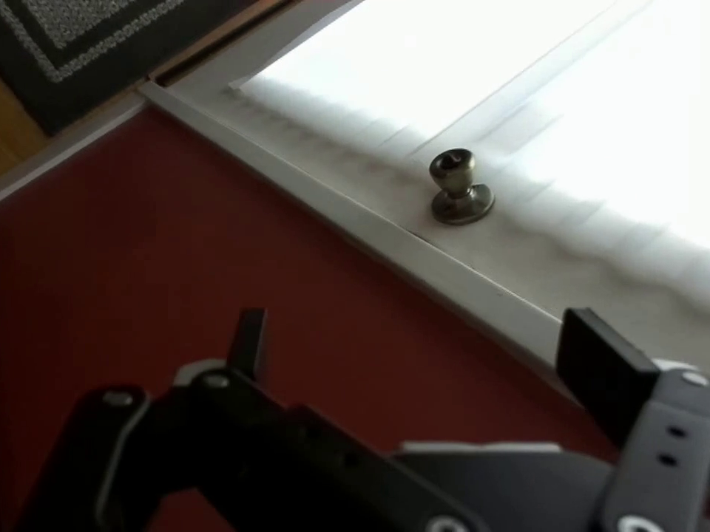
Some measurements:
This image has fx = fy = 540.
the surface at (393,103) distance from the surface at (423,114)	6.7 cm.
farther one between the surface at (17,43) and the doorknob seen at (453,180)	The surface at (17,43).
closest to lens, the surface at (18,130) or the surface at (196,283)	The surface at (196,283).
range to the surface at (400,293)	52.6 cm.
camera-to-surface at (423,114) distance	75.0 cm.
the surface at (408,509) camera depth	7.2 cm.
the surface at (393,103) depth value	79.7 cm.
